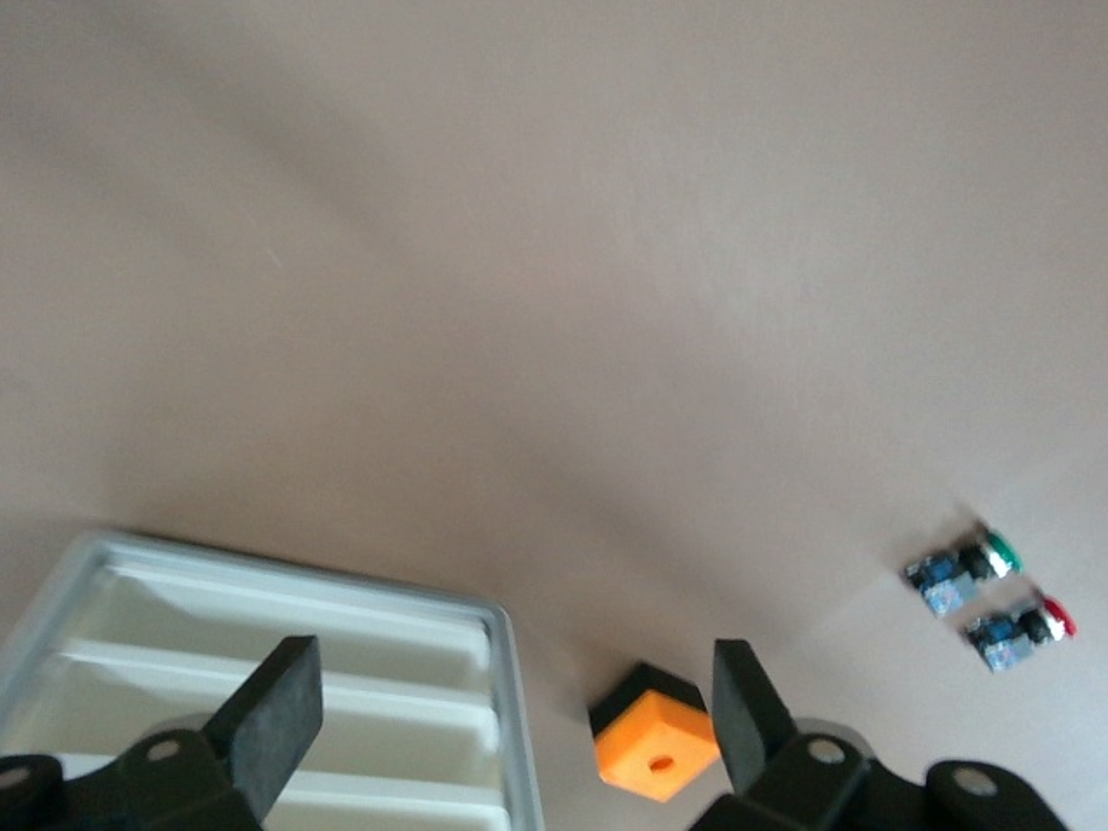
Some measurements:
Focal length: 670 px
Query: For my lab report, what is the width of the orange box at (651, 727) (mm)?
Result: 105
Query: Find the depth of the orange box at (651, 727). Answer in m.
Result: 0.525
